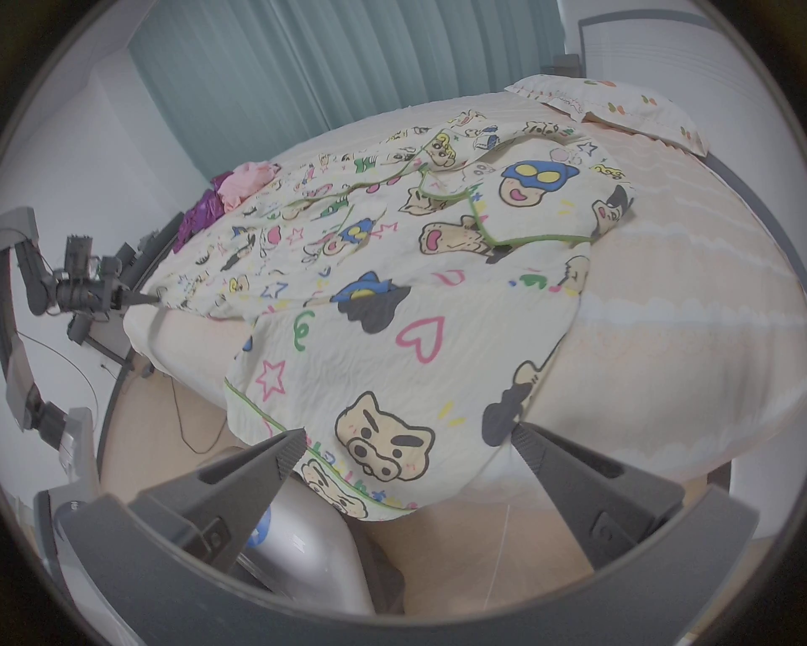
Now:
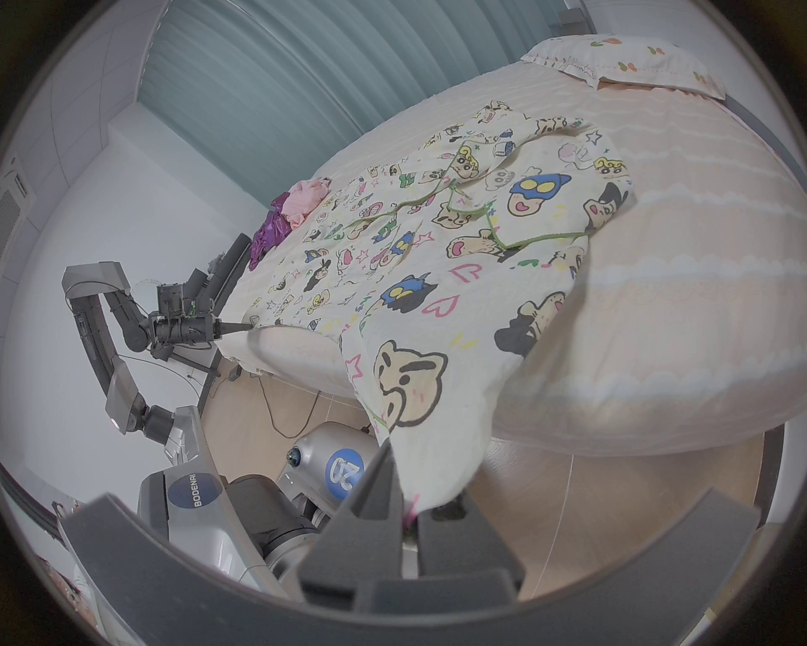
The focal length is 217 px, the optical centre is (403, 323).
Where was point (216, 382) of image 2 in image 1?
[129, 377]
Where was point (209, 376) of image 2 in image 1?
[123, 369]
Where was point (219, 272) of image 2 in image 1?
[148, 251]
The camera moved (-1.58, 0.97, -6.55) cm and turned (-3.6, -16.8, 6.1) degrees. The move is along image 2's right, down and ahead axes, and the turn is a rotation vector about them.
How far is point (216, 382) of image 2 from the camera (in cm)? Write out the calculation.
Match in image 1: (129, 377)
Lens distortion: too large to triangulate
Depth: about 188.1 cm
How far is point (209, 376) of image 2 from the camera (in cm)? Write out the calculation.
Match in image 1: (123, 369)
Lens distortion: too large to triangulate
Depth: about 192.3 cm
